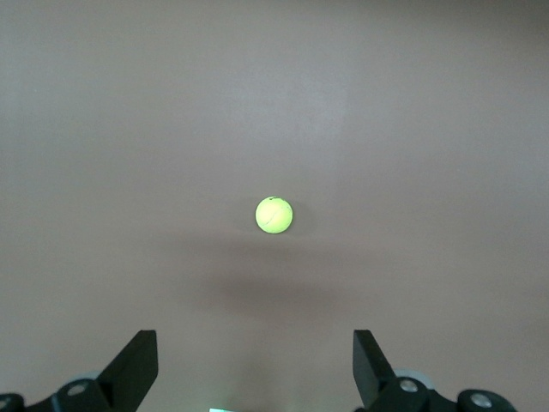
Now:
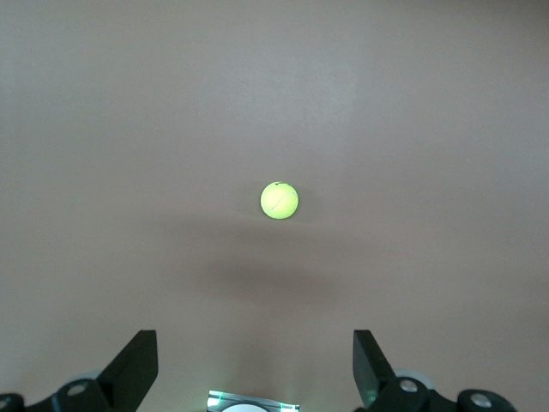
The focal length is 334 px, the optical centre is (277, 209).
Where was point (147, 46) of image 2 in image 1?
[142, 70]
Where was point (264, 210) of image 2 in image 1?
[259, 225]
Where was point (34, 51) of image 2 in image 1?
[36, 78]
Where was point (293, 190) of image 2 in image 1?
[287, 204]
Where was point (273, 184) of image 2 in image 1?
[267, 199]
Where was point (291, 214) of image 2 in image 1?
[285, 228]
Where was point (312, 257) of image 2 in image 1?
[309, 271]
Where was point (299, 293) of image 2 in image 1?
[297, 306]
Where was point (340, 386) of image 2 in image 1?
[342, 401]
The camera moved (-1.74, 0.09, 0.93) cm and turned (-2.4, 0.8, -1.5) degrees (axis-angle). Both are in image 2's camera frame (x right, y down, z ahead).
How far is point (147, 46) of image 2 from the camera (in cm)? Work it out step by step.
Match in image 1: (142, 70)
Lens distortion: small
Without the rotation = (142, 70) rotated by (2.4, -0.8, 1.5) degrees = (138, 49)
Disparity in x = 138 - 147 = -9 px, too small to triangulate
Depth ≈ 57.3 cm
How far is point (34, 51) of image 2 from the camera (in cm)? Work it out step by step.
Match in image 1: (36, 78)
Lens distortion: small
Without the rotation = (36, 78) rotated by (2.4, -0.8, 1.5) degrees = (28, 54)
Disparity in x = 28 - 34 = -6 px, too small to triangulate
Depth ≈ 58.0 cm
